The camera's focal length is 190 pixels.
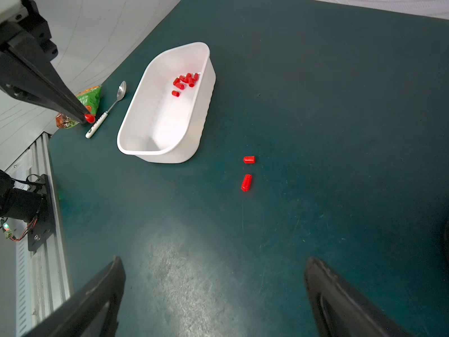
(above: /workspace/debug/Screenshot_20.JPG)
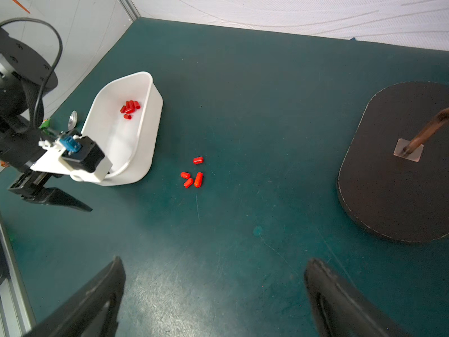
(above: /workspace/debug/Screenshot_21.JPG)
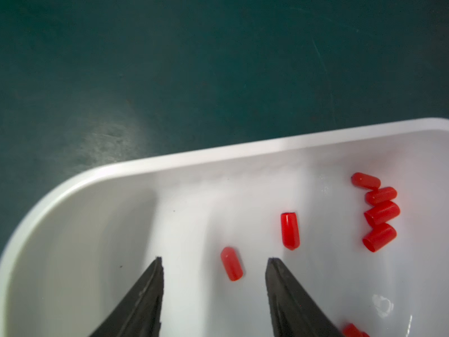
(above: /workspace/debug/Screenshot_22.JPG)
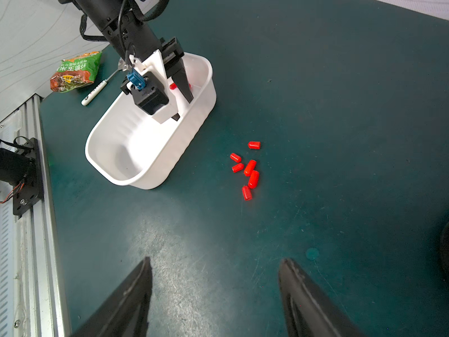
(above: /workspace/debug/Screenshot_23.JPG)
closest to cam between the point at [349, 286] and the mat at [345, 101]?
point at [349, 286]
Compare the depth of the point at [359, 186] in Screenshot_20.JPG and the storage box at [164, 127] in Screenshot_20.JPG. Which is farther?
storage box at [164, 127] in Screenshot_20.JPG
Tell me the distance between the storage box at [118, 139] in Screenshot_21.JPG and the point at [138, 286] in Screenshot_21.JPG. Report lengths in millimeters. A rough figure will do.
318
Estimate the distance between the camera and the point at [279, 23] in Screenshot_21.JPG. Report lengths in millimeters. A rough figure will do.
467
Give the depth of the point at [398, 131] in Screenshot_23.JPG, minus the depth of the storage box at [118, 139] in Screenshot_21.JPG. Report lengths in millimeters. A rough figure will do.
-177
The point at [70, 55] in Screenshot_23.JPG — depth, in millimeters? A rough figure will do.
579
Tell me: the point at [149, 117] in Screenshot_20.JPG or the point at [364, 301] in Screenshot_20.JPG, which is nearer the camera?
point at [364, 301] in Screenshot_20.JPG
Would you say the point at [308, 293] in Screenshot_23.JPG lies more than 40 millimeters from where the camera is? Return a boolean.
true
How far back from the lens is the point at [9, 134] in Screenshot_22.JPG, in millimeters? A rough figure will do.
132
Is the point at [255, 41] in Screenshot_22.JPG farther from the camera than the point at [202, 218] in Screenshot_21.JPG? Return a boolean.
false
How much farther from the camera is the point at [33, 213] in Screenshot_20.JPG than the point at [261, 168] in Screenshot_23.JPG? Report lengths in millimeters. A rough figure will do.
126
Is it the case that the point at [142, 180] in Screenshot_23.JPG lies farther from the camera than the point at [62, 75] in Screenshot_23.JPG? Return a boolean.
false
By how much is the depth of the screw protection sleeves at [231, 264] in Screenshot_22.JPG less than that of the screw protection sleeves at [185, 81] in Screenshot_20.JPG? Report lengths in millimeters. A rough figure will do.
306
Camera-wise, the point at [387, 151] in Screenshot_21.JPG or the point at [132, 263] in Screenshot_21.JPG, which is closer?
point at [387, 151] in Screenshot_21.JPG
